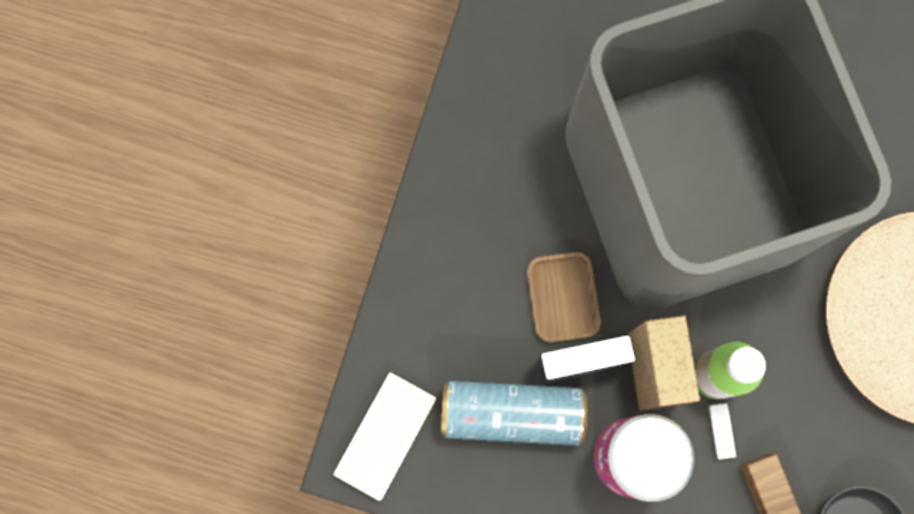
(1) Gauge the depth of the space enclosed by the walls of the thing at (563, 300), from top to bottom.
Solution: 0.8 cm
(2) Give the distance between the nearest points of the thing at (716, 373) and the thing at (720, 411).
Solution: 0.5 cm
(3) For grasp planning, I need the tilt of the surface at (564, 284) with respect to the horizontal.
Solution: 0 degrees
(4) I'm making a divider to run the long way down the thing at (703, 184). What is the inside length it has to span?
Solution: 20.5 cm
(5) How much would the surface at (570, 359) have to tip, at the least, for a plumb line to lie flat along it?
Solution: 90 degrees
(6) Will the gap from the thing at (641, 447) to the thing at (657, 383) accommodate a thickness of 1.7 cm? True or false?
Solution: false
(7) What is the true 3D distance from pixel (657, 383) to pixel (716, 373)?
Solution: 6.2 cm
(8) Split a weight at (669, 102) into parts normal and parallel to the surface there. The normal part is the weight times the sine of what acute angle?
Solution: 90 degrees
